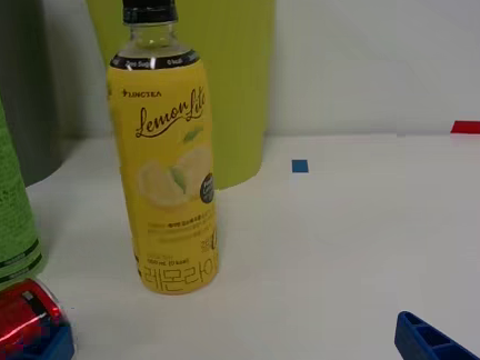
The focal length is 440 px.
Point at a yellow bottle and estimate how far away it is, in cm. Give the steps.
Pixel: (169, 163)
Edge pixels: (116, 144), (212, 128)
Apparent size = √((212 - 116)² + (144 - 128)²) = 97 px
Real size ≈ 6.1 cm
Depth = focal length × real size / apparent size = 440 × 6.1 / 97 = 27.7 cm
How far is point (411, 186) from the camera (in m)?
0.468
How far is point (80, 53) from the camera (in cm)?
56.1
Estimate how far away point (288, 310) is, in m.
0.306
